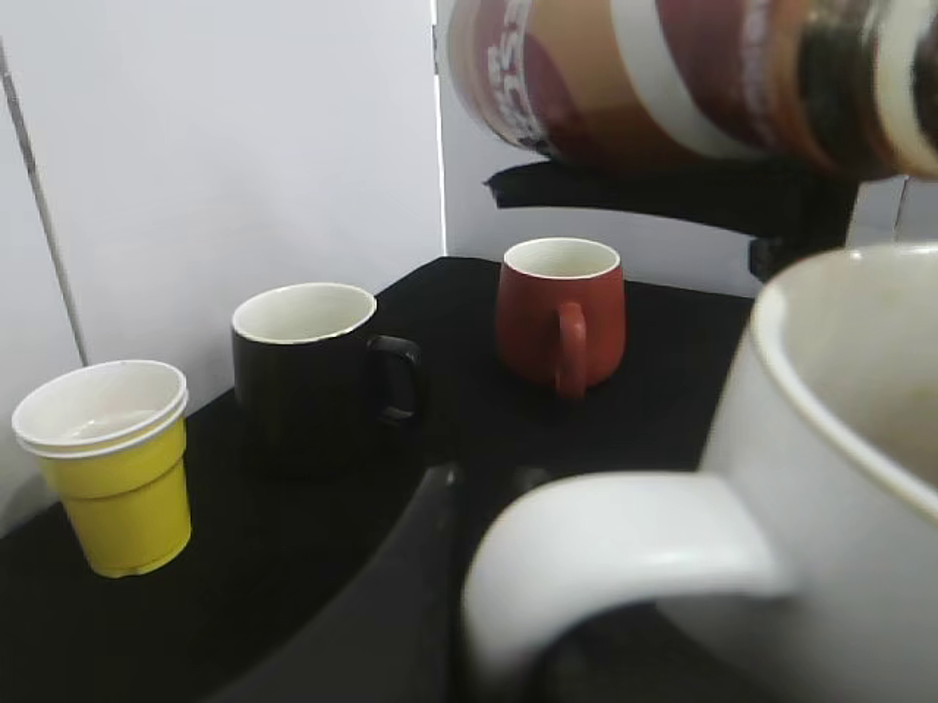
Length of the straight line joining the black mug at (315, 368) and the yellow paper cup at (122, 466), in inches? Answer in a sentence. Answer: The 3D distance between the black mug at (315, 368) and the yellow paper cup at (122, 466) comes to 4.1 in.
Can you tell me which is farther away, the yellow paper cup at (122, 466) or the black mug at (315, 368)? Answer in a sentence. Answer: Comparing how far the yellow paper cup at (122, 466) and the black mug at (315, 368) are from the camera, the farther is the black mug.
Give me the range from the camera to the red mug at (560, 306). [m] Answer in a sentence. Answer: The estimated depth of the red mug at (560, 306) from the camera is 0.453 m.
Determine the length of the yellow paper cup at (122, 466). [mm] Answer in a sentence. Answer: Tip to tip, the yellow paper cup at (122, 466) measures about 101 mm.
